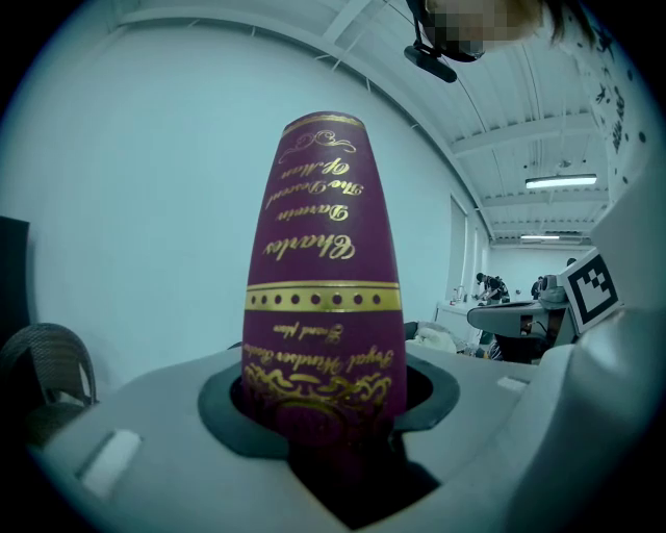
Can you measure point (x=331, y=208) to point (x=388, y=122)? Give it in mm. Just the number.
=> 1637
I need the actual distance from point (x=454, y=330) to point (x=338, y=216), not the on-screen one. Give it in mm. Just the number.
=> 1932
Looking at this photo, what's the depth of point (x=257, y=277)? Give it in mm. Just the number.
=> 64
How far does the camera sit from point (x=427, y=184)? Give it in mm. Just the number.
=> 1332
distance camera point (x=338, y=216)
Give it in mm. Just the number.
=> 62
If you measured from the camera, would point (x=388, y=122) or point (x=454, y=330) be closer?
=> point (x=388, y=122)
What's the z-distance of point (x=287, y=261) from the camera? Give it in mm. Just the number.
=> 59
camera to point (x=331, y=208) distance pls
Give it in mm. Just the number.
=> 62
